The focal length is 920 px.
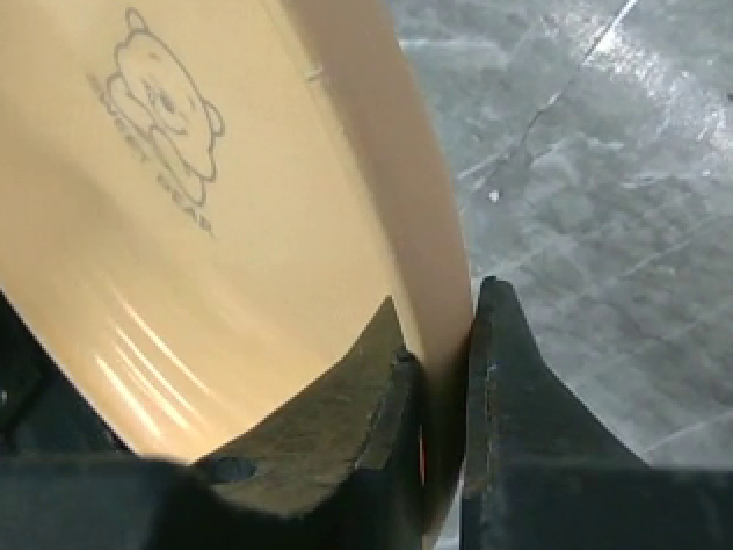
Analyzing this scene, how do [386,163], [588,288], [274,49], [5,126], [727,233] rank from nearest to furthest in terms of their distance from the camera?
[386,163] → [274,49] → [5,126] → [727,233] → [588,288]

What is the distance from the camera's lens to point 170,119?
0.187m

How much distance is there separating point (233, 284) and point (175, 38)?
60mm

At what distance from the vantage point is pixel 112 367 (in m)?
0.247

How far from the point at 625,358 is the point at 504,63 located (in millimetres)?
160

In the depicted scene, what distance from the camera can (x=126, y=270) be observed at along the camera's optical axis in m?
0.238

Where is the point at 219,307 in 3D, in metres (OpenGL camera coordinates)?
(-0.033, -0.007, -0.216)

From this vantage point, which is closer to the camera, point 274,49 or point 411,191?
point 411,191

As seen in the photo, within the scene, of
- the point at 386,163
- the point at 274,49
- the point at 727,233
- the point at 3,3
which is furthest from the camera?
the point at 727,233

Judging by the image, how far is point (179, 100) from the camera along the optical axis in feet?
0.586

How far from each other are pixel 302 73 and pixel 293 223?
7.3cm

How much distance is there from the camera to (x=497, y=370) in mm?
103

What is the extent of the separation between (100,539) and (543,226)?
1.332 feet

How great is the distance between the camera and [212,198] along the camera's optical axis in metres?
0.191

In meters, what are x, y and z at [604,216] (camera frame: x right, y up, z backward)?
(0.110, 0.027, -0.413)

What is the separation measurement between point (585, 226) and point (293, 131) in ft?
0.943

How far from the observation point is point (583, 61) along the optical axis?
1.404 feet

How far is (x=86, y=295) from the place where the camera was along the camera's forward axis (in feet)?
0.816

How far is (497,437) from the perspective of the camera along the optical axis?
8.5 centimetres

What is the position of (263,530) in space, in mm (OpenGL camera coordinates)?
(-5, -12, -47)

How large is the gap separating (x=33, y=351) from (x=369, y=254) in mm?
499

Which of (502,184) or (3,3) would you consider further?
(502,184)
